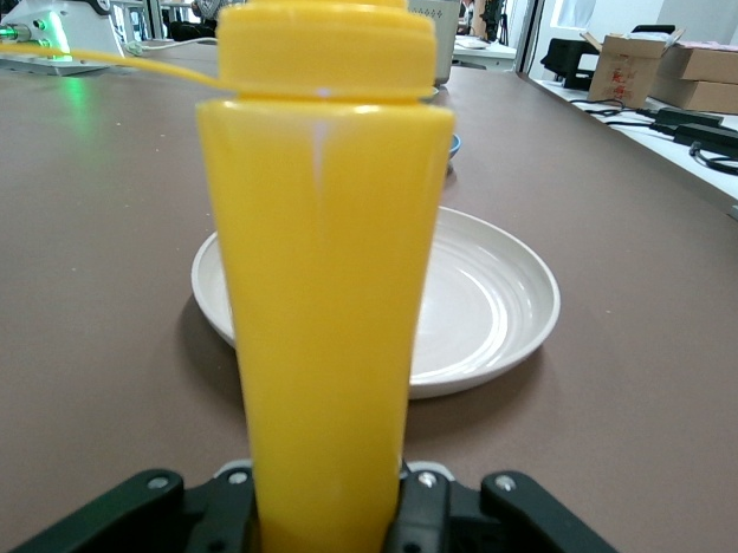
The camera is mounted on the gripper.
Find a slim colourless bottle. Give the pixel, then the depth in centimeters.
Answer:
slim colourless bottle not found
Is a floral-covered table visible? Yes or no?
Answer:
no
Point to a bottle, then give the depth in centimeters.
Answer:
(328, 290), 7.6 cm
